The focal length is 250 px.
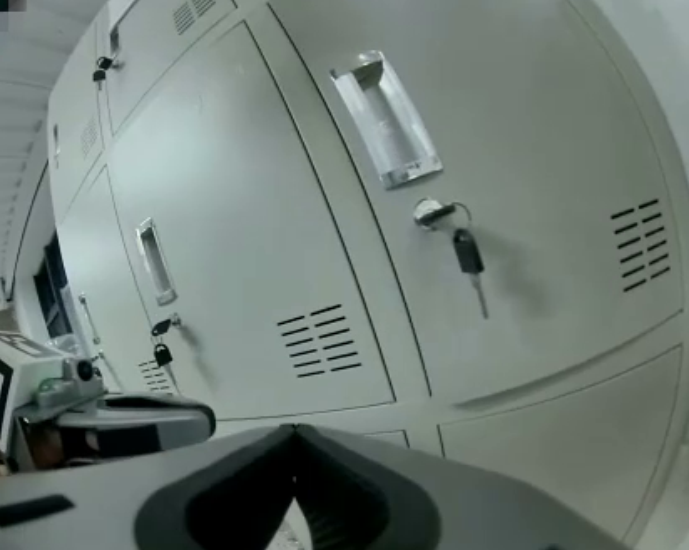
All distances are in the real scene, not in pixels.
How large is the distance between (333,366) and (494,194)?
0.613 ft

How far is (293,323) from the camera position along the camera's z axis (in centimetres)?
22.6

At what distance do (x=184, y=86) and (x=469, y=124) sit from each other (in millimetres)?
301

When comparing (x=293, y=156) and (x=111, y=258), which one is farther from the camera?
(x=111, y=258)

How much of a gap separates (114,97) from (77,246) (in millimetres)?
287

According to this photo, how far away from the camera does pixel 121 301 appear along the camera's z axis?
297mm

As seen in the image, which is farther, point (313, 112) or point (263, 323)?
point (263, 323)

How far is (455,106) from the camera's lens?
163 millimetres

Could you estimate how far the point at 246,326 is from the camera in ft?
0.781

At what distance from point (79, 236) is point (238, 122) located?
16.10 inches

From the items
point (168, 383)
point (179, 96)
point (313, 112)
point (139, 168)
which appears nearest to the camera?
point (313, 112)

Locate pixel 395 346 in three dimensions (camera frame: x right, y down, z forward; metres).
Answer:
(0.044, 0.059, 0.208)

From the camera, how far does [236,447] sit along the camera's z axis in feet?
0.231

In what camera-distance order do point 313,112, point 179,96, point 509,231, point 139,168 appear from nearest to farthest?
point 509,231, point 313,112, point 179,96, point 139,168

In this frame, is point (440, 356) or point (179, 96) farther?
point (179, 96)

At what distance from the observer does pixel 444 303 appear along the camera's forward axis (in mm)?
177

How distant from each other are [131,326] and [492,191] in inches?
18.32

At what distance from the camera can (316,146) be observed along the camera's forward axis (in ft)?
0.669

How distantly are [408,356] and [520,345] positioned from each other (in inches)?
3.41

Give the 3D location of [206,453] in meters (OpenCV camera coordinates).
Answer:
(-0.044, 0.059, 0.063)

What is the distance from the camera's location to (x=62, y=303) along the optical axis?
166.7 cm

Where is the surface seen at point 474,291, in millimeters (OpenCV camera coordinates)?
(91, 10, 173)

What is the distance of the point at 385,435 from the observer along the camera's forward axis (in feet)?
0.713
